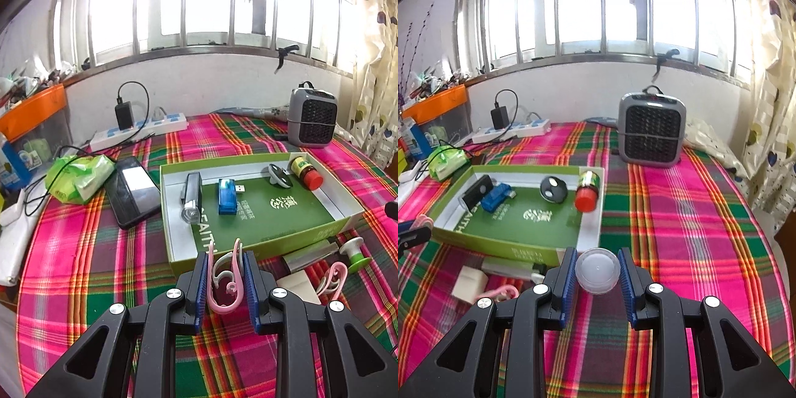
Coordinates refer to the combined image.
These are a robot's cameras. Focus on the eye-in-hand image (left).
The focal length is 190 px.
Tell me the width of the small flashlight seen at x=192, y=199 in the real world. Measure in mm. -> 23 mm.
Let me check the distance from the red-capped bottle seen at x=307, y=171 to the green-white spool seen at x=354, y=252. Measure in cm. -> 14.1 cm.
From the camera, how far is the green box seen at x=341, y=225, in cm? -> 19.4 cm.
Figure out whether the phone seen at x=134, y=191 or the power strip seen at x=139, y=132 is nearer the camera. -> The phone.
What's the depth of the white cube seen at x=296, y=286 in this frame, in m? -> 0.153 m.
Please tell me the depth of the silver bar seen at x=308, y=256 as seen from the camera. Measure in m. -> 0.185 m.
